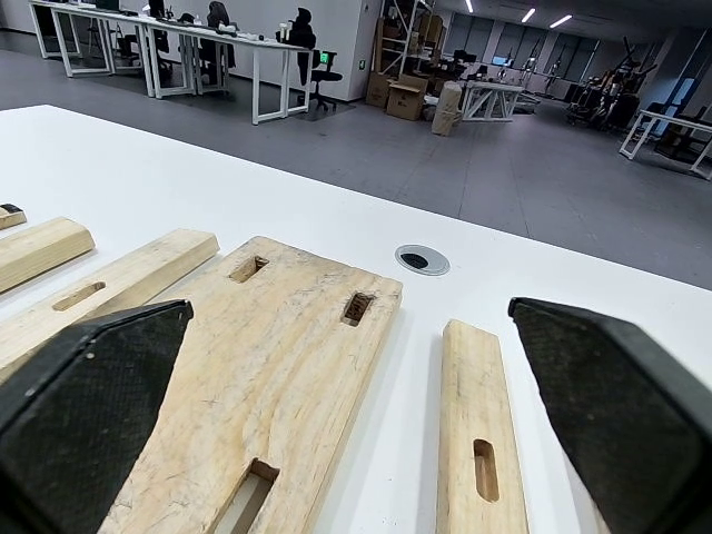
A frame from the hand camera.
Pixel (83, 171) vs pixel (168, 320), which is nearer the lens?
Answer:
Pixel (168, 320), I think.
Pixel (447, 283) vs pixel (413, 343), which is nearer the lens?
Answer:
Pixel (413, 343), I think.
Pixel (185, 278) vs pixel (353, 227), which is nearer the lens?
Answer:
Pixel (185, 278), I think.
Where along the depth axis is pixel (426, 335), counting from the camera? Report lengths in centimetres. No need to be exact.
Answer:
Roughly 26 cm from the viewpoint.
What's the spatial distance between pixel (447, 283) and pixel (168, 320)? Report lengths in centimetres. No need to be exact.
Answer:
About 28 cm apart.
